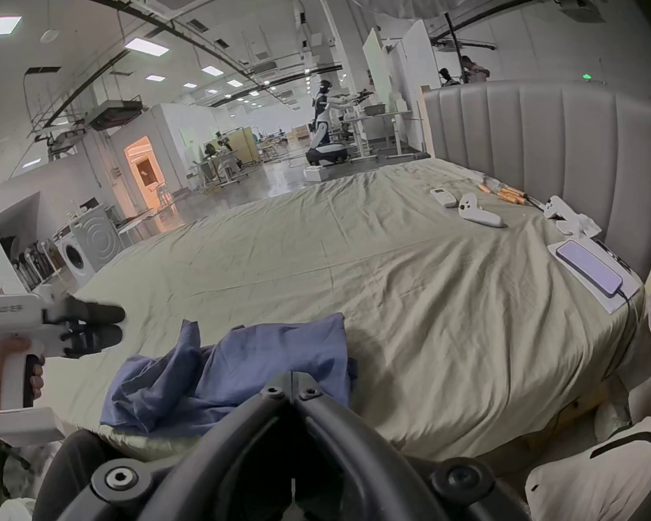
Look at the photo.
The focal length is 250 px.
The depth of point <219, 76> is 566 centimeters.
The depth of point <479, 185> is 72 centimeters.
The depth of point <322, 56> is 570 centimeters.
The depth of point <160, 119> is 525 centimeters.
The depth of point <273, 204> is 105 centimeters.
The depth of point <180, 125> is 583 centimeters.
